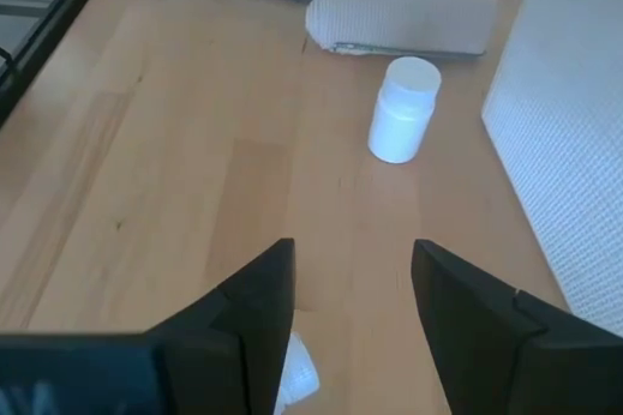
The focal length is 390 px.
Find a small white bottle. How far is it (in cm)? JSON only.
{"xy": [408, 91], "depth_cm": 24.4}
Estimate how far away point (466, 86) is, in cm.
35.0
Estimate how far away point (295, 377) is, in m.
0.190
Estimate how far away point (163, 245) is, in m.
0.251
